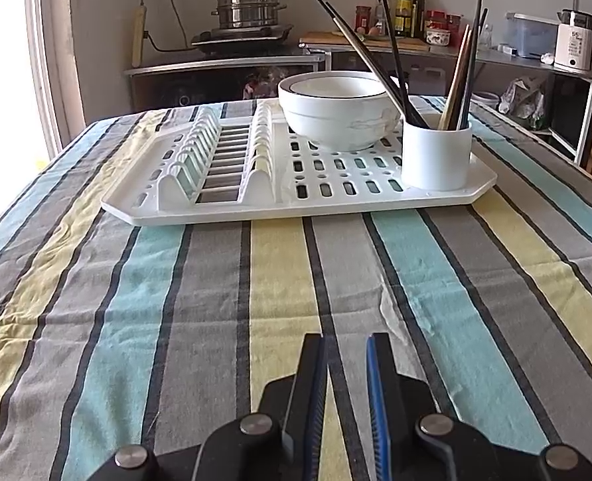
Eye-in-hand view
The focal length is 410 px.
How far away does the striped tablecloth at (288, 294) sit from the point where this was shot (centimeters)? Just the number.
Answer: 27.4
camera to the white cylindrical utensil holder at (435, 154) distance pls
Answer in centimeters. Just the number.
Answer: 35.1
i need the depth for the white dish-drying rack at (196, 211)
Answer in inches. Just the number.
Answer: 13.7
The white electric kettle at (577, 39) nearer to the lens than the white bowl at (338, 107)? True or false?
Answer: False
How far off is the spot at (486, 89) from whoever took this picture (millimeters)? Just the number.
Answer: 1631
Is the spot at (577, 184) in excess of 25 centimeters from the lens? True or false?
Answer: True
